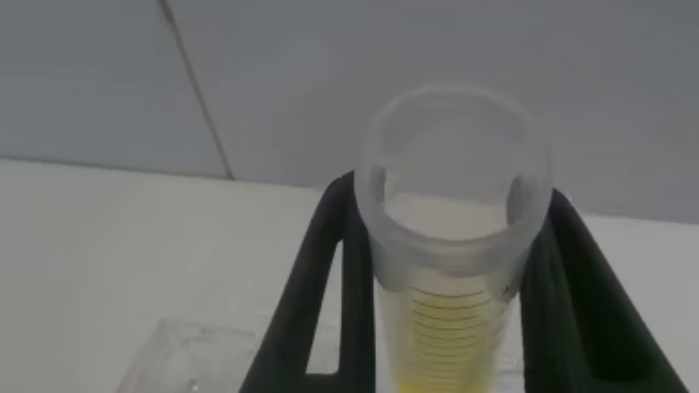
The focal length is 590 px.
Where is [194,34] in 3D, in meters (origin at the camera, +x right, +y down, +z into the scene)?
(-0.100, -0.106, 0.396)

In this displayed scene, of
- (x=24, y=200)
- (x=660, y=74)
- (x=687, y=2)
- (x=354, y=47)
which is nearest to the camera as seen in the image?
(x=687, y=2)

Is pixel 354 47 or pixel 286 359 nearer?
pixel 286 359

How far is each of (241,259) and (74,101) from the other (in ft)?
0.614

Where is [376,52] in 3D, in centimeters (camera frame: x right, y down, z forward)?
(1.8, -8.9, 36.6)

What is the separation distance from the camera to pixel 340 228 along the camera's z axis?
0.369 feet

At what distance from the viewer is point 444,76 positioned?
365 millimetres

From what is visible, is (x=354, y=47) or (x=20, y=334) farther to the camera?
(x=20, y=334)

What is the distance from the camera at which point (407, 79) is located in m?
0.374

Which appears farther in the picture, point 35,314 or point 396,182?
point 35,314

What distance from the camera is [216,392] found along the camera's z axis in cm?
35.0

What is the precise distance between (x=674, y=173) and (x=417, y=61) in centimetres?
18.2

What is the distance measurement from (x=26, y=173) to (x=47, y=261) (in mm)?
122

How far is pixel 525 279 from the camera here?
4.32 inches

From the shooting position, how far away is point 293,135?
433mm

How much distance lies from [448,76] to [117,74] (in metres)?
0.242

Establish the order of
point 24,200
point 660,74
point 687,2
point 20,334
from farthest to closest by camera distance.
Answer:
point 24,200, point 20,334, point 660,74, point 687,2

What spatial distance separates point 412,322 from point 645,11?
0.865 ft

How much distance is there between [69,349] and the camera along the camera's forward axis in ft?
1.282

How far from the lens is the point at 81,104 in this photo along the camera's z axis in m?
0.474

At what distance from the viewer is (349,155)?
0.432 metres

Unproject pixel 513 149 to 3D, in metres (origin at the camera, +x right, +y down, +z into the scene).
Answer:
(0.033, -0.009, 0.117)

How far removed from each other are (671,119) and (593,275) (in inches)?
11.82
